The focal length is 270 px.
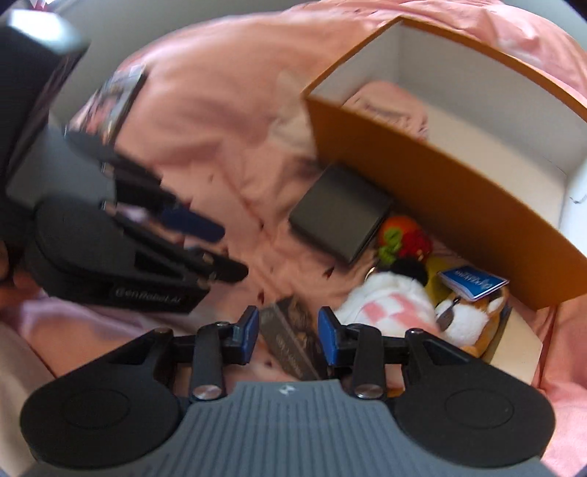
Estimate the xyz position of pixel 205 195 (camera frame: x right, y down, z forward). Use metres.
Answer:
(-0.068, -0.041, 0.215)

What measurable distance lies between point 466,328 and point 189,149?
0.254 meters

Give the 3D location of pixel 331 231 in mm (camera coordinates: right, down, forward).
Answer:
(34, -11, 216)

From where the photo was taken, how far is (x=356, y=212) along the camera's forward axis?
21.7 cm

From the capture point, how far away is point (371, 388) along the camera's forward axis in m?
0.056

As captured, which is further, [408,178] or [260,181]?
[260,181]

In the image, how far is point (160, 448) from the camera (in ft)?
0.116

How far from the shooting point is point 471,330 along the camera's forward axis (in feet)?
0.499

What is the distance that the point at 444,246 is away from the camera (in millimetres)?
231

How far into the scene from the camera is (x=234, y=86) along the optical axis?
0.696ft

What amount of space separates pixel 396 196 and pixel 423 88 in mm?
208

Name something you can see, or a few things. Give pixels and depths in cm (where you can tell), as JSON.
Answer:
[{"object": "patterned box", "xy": [121, 95]}, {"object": "brown-and-white plush", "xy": [473, 323], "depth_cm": 15.3}, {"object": "dark printed box", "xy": [290, 338]}]

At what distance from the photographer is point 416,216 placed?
228mm

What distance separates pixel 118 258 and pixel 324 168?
209 millimetres

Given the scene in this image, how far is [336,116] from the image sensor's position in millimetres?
186

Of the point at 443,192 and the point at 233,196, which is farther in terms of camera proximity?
the point at 233,196

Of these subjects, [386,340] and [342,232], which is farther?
[342,232]

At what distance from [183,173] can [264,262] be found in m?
0.104
